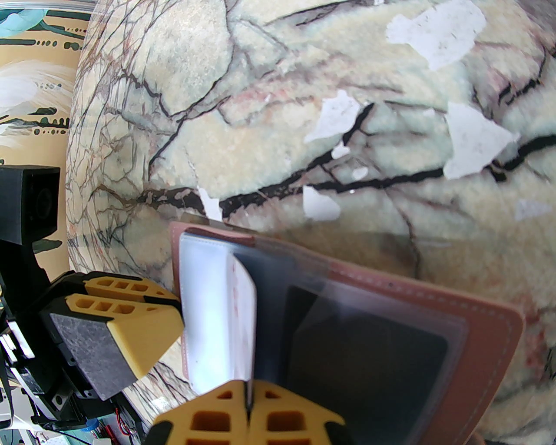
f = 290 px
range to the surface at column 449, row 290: 6.3cm
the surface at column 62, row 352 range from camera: 12.2cm
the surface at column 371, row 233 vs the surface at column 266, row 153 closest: The surface at column 371, row 233
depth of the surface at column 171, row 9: 16.1cm
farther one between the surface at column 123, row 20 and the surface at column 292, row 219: The surface at column 123, row 20
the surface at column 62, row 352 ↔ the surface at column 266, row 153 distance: 14.7cm
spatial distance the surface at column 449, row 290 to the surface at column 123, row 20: 36.7cm
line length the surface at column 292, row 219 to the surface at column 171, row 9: 18.1cm
